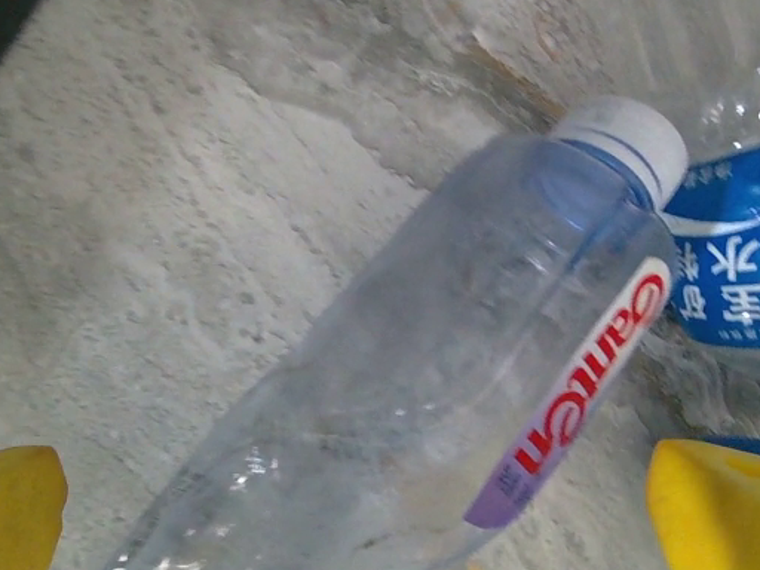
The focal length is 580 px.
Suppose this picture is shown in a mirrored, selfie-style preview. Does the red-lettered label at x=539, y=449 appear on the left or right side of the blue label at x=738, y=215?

right

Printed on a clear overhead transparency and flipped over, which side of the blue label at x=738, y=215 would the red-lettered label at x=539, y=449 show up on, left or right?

right

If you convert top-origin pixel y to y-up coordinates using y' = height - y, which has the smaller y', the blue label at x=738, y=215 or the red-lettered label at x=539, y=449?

the red-lettered label

